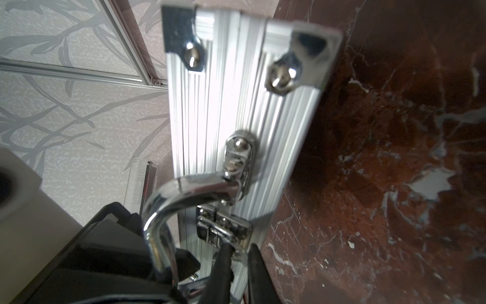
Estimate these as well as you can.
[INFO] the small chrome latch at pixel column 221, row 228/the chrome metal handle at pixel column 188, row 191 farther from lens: The small chrome latch
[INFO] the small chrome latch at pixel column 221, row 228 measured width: 0.032 m
